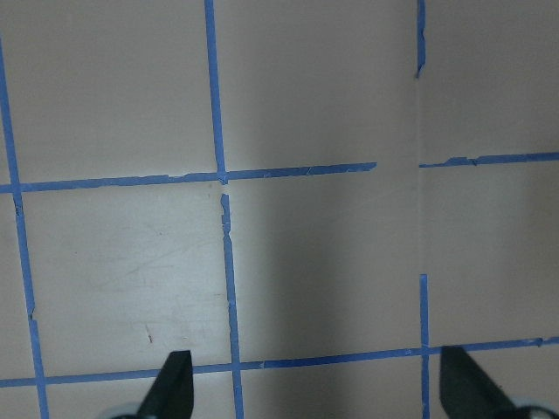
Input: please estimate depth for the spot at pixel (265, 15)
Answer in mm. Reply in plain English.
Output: Roughly 464 mm from the viewpoint.
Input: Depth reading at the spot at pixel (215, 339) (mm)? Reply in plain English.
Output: 504 mm from the camera.
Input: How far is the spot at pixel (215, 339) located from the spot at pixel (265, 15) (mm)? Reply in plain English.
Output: 391 mm
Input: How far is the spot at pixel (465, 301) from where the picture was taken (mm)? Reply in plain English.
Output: Its depth is about 515 mm.
